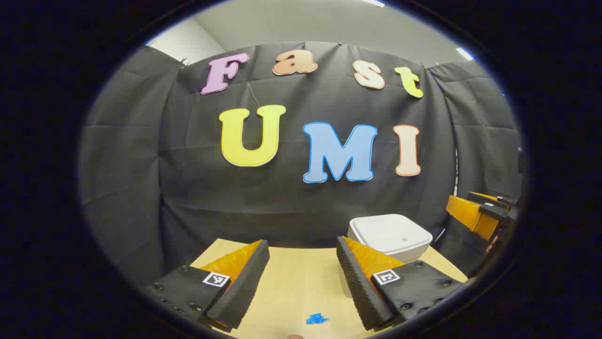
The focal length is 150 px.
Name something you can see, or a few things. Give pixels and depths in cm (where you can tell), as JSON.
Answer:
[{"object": "small blue crumpled paper", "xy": [317, 319]}, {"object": "light wooden table", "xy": [301, 283], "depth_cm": 42.7}, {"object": "bin", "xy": [392, 233]}]

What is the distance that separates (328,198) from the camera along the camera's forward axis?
2.284 ft

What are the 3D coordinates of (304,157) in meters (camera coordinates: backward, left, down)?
(-0.688, -0.015, -0.097)

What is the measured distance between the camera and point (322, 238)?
0.708 metres

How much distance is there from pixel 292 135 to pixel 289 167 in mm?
169

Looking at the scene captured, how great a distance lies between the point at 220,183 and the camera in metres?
0.680

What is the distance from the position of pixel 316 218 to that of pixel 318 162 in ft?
1.002

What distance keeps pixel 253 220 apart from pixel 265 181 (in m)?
0.237

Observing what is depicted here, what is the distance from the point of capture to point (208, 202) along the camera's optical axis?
0.685 metres

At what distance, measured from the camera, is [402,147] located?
25.45 inches

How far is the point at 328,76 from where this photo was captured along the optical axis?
2.082 ft

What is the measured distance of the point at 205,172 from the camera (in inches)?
26.29

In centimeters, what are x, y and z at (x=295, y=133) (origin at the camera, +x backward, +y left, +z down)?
(-68.1, 2.5, -22.4)

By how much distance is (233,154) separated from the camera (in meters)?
0.668

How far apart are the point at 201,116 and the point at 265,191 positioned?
0.597m
